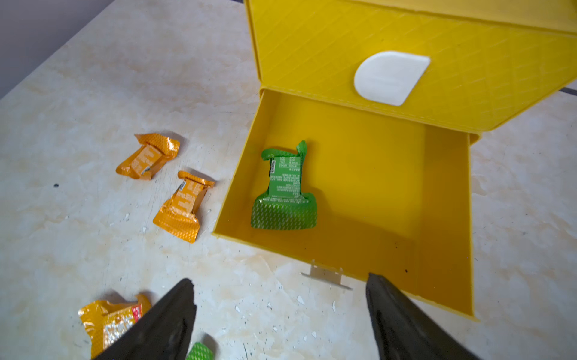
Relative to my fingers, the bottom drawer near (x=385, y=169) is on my right.
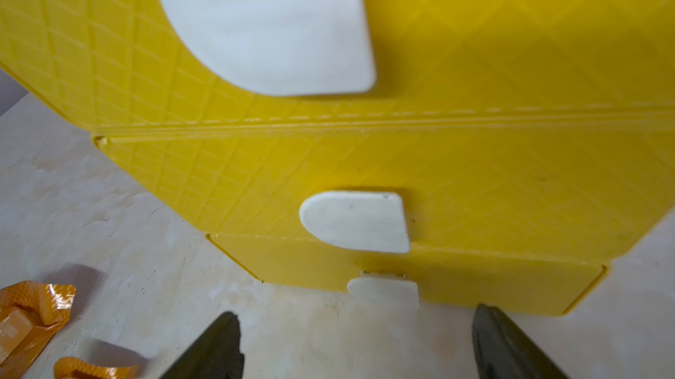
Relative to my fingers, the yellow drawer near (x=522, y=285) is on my right.
